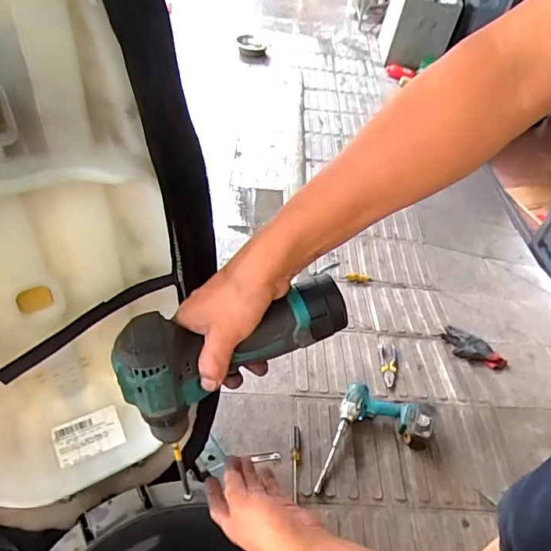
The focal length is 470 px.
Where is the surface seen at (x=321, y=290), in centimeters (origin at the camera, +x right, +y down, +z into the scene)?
(4.1, 1.3, 41.5)

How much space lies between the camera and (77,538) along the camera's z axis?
511 mm

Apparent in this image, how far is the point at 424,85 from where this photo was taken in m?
0.349

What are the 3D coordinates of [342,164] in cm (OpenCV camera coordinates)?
(5.2, -8.6, 36.5)

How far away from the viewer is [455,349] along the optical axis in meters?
1.542

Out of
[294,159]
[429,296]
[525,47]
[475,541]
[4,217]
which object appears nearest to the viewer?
[525,47]

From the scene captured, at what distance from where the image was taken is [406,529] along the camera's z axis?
1103mm

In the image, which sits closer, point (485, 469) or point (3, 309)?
point (3, 309)

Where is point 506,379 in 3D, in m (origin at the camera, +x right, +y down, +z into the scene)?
(0.728, 0.329, 1.462)

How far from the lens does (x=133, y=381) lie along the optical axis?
0.383m

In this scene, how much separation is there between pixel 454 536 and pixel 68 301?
1062mm

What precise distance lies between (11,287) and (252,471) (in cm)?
33.3

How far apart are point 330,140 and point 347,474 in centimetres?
181.7

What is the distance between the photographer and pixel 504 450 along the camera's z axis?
1.242 m

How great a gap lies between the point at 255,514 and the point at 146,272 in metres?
0.262

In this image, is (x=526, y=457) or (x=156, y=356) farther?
(x=526, y=457)

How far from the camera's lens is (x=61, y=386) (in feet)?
1.841

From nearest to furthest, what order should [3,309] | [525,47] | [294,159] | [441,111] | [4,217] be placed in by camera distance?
[525,47] → [441,111] → [4,217] → [3,309] → [294,159]

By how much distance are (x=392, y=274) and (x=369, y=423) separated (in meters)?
0.747

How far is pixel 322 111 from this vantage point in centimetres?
275.2

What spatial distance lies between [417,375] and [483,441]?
262 mm

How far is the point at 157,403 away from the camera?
1.304ft

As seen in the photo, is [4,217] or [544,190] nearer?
[4,217]
